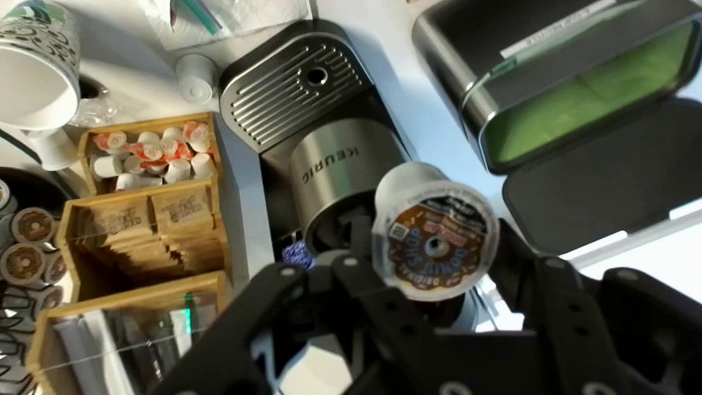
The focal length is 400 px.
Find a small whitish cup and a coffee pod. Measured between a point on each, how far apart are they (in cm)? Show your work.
Small whitish cup: at (179, 169), depth ≈ 56.4 cm
Coffee pod: at (435, 225), depth ≈ 14.6 cm
Offset across the image ≈ 27.9 cm
Depth offset = 56.4 − 14.6 = 41.8 cm
Total distance = √(offset across the image² + depth offset²) = √(27.9² + 41.8²) = 50.3 cm
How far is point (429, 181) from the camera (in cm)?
14.3
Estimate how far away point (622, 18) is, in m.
0.398
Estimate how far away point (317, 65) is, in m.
0.513
